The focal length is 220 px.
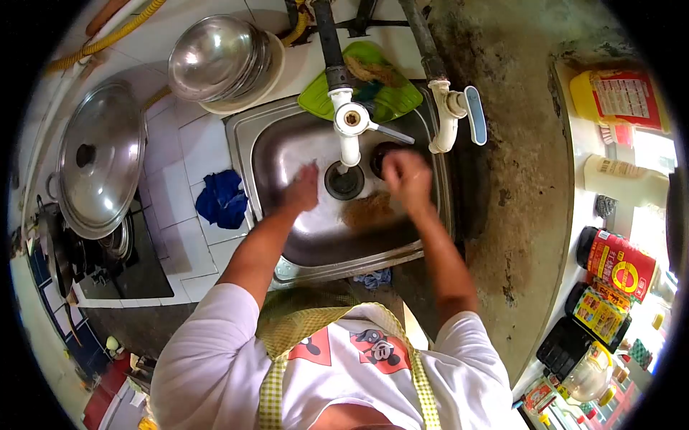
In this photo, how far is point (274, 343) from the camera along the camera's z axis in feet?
0.716

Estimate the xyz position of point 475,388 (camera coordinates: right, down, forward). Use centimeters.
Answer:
(13.8, 17.6, 15.4)

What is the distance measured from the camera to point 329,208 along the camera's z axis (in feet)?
2.028

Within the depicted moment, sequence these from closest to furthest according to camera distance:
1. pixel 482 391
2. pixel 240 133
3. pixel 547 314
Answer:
pixel 482 391 < pixel 547 314 < pixel 240 133

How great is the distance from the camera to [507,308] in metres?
0.343

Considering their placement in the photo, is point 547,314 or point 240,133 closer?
point 547,314

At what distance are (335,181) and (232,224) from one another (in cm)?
30.8

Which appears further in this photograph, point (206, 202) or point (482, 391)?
point (206, 202)

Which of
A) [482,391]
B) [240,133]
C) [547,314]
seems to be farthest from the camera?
[240,133]

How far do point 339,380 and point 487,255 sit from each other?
1.287 feet

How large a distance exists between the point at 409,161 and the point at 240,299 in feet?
1.036

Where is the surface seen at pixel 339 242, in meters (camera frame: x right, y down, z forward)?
(-0.020, 0.054, 0.604)

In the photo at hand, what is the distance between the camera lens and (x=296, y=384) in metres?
0.170

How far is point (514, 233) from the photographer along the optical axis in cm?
31.2

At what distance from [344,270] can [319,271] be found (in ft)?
0.187

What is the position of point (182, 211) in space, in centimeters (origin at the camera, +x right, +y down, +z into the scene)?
(-40.6, -2.8, 43.6)

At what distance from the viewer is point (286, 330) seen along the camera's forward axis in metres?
0.243

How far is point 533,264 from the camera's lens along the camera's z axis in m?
0.268

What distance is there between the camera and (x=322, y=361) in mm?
221

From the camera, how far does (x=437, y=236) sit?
1.191 ft

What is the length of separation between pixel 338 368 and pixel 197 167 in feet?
1.637

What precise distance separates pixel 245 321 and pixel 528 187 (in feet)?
1.444
